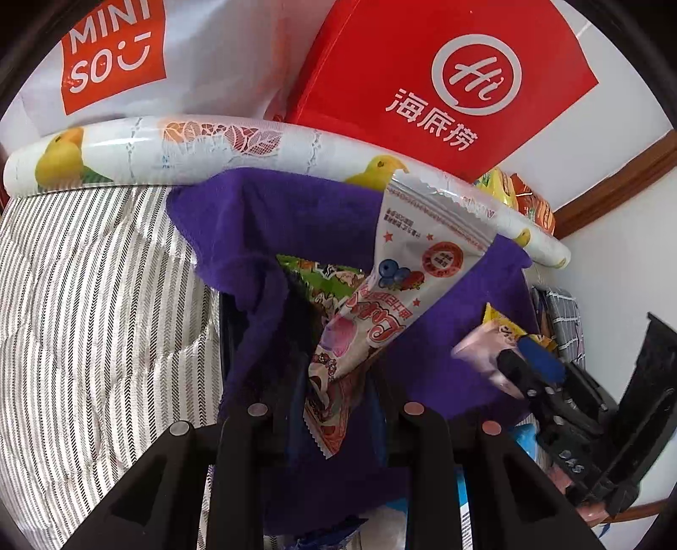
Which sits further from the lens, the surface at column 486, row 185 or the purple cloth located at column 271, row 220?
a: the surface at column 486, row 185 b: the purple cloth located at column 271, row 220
a
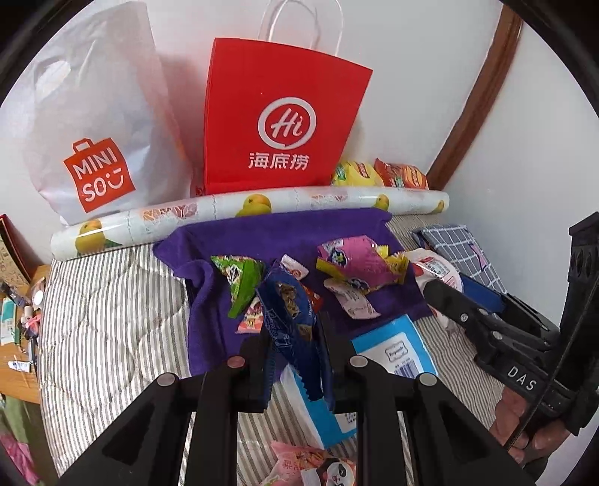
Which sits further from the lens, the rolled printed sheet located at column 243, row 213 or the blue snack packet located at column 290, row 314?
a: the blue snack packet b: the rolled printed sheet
b
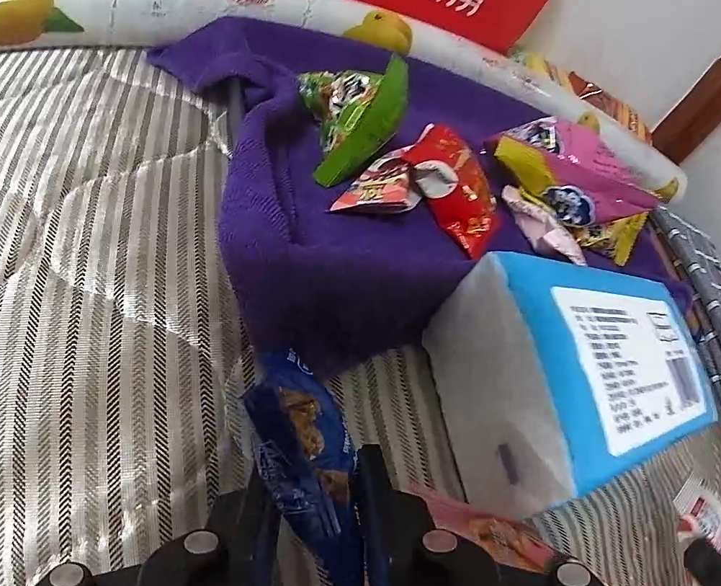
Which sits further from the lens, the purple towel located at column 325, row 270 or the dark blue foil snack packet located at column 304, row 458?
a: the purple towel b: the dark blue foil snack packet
a
